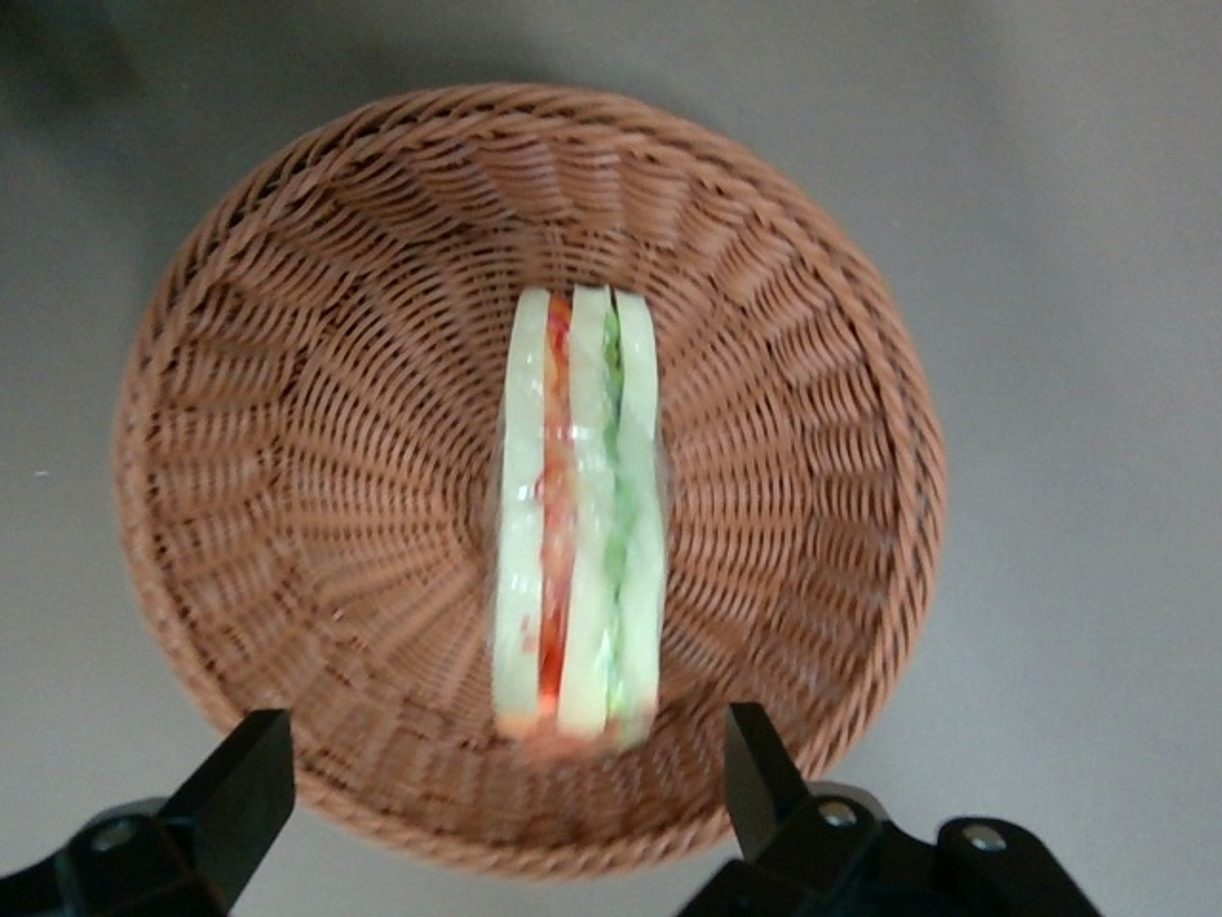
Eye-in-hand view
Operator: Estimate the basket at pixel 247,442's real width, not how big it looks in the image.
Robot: It's about 29.1 cm across.
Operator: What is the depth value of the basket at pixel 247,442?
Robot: Close to 29.4 cm.
